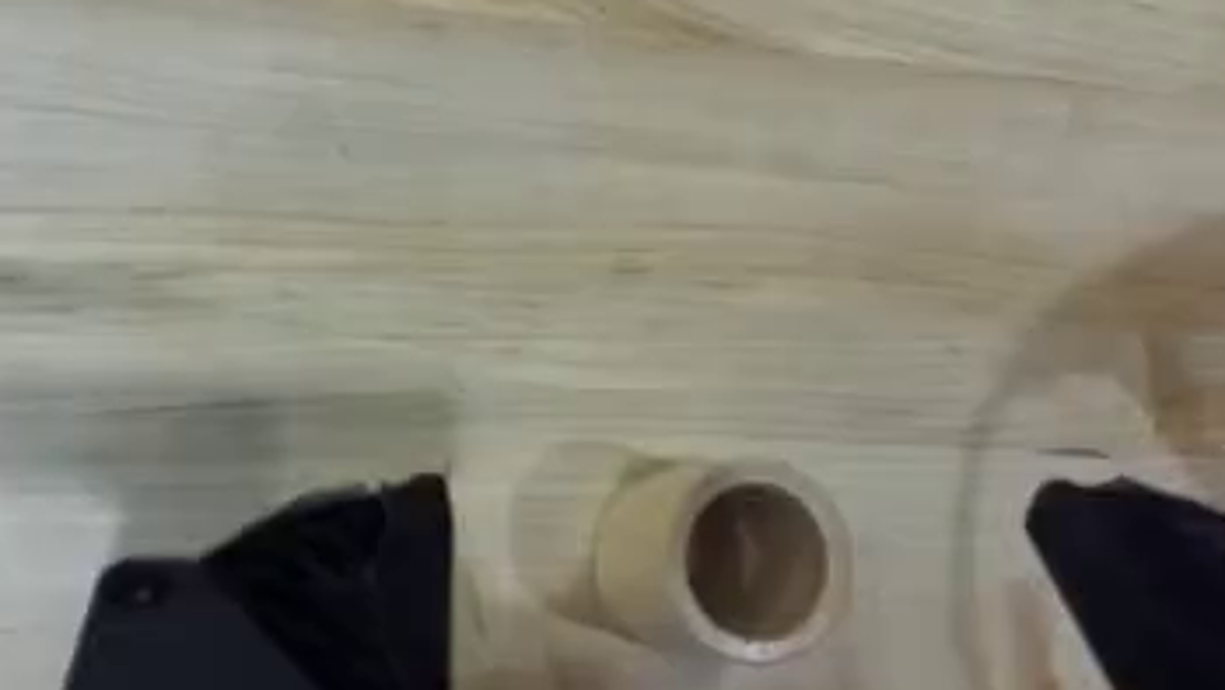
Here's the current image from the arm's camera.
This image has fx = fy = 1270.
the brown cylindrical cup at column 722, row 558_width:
5.2 cm.
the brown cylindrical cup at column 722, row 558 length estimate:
7.8 cm.
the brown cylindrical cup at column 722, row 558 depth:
39.9 cm.
